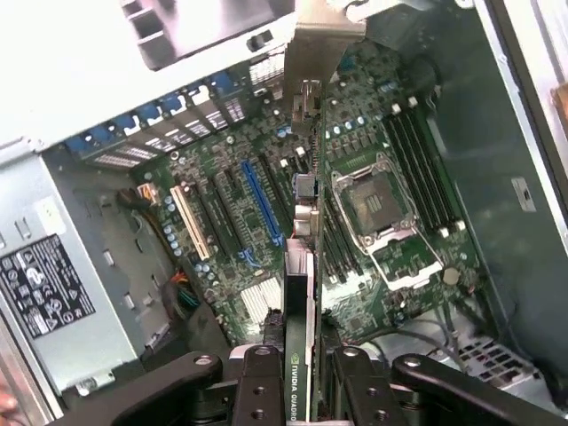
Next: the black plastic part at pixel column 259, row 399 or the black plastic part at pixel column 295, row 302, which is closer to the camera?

black plastic part at pixel column 259, row 399

